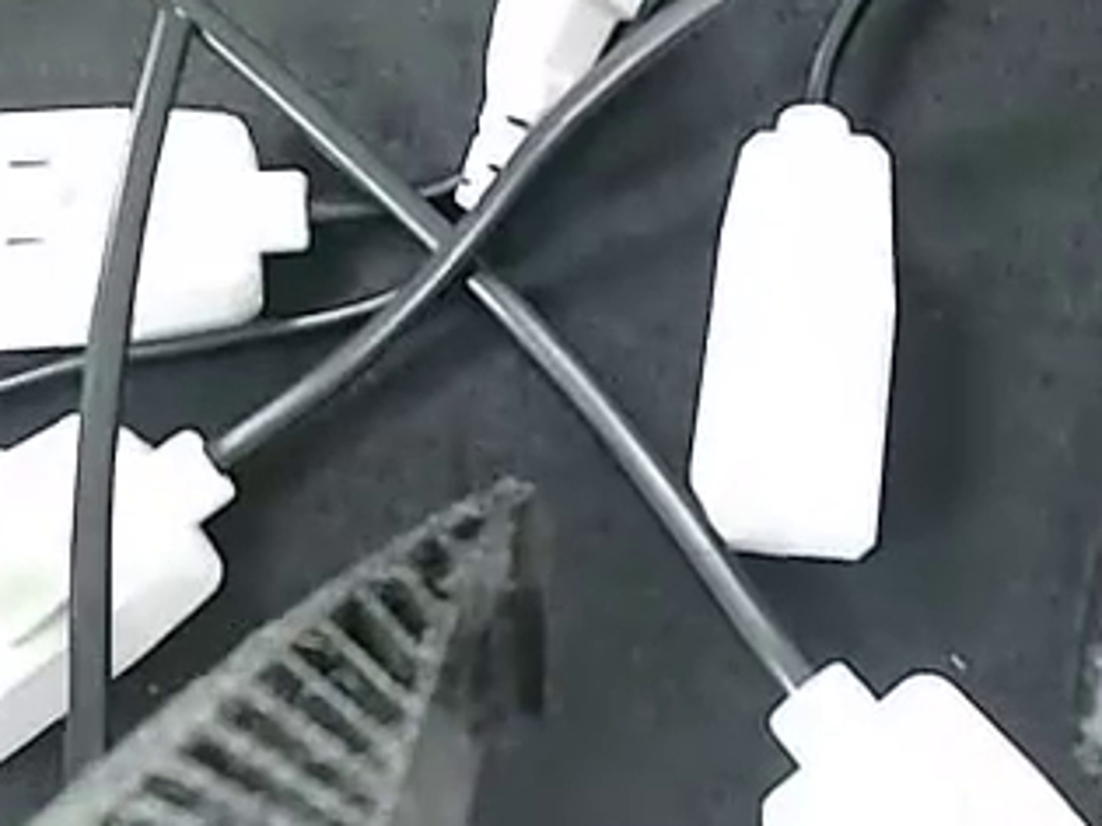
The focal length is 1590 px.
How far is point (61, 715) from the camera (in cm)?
21.2
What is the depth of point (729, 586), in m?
0.200
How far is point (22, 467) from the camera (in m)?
0.208
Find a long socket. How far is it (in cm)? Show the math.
Position in the image: (799, 334)
Opposite edges: (779, 553), (818, 104)
Size in pixels = √((818 - 779)² + (553 - 104)²) = 451 px
Real size ≈ 5.7 cm
Depth = focal length × real size / size in pixels = 1590 × 5.7 / 451 = 20.1 cm
